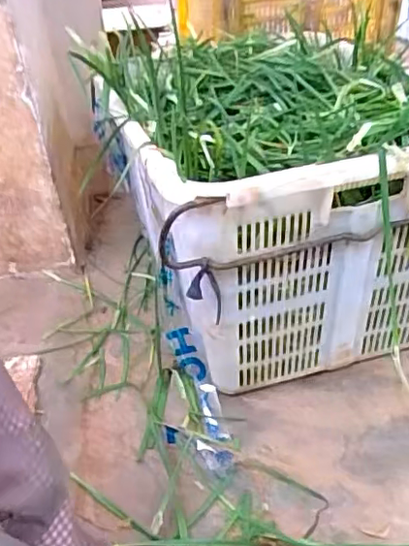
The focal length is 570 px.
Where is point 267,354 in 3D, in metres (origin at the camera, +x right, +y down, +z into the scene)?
(0.092, 0.120, 0.820)

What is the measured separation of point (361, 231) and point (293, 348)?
202 millimetres

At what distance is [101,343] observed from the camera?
990 mm

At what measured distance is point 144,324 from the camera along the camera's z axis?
1042 mm

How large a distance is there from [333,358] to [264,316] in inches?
6.46

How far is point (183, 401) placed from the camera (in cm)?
86.9

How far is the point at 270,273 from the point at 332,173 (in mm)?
147

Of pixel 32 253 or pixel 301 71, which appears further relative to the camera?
pixel 32 253

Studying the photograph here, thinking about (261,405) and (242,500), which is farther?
(261,405)

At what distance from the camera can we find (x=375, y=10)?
3.996 feet

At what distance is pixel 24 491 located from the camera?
353mm

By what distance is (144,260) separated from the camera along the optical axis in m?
1.236

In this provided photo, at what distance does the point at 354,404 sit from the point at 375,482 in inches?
5.39

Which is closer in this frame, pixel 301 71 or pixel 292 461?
pixel 292 461

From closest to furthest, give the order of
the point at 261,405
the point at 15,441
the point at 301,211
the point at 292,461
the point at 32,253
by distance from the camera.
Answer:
the point at 15,441, the point at 301,211, the point at 292,461, the point at 261,405, the point at 32,253

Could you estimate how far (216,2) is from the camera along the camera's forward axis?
1.104m

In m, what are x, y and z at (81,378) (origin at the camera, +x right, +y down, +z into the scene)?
(-0.199, 0.172, 0.904)

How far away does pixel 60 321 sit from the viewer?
102.0cm

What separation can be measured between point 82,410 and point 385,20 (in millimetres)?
987

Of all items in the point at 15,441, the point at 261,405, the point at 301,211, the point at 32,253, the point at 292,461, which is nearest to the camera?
the point at 15,441

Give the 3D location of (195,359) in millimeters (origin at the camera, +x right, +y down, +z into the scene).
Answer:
(-14, 133, 862)

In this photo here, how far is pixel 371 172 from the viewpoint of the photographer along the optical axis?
2.145ft

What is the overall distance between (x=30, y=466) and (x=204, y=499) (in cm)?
40.3
